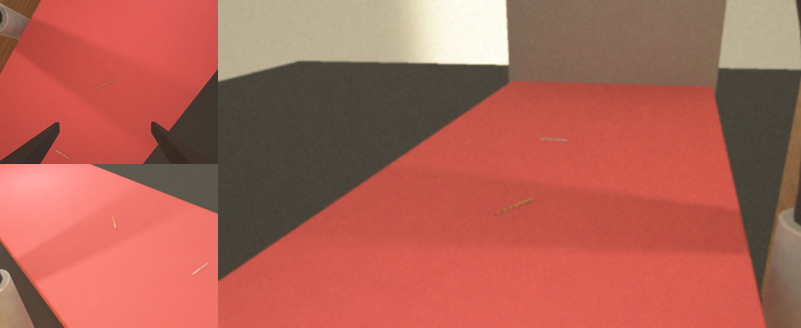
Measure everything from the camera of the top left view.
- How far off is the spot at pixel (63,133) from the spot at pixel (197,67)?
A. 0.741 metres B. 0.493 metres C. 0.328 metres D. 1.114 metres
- B
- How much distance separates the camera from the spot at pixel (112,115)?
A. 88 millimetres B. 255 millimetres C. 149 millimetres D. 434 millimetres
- D
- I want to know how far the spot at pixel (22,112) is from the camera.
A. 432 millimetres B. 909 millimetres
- A
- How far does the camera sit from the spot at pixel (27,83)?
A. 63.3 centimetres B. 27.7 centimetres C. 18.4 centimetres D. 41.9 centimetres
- D
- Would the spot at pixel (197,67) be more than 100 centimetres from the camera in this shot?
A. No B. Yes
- A
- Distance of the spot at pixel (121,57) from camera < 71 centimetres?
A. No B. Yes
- B
